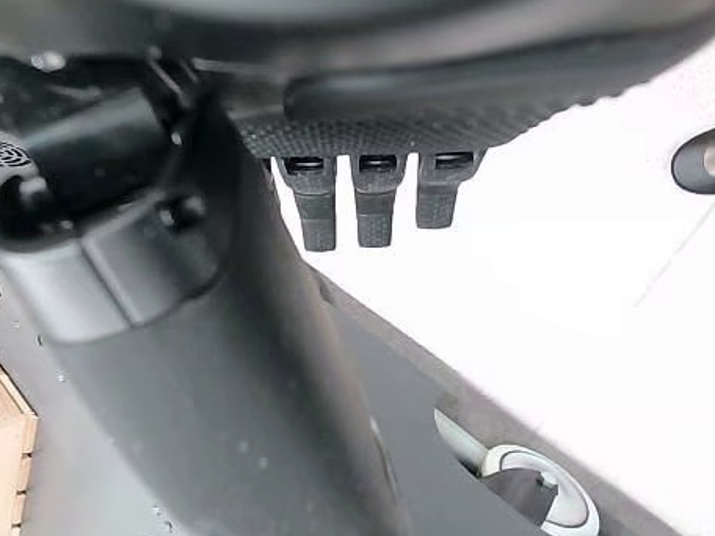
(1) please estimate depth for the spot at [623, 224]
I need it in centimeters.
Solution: ~54.4 cm
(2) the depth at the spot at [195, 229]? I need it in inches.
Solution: ~1.9 in
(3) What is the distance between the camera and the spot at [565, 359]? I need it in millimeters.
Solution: ~587 mm
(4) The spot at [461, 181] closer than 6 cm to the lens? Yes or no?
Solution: no
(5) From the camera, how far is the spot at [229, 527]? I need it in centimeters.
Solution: ~6.3 cm
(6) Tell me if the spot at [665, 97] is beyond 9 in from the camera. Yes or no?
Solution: yes
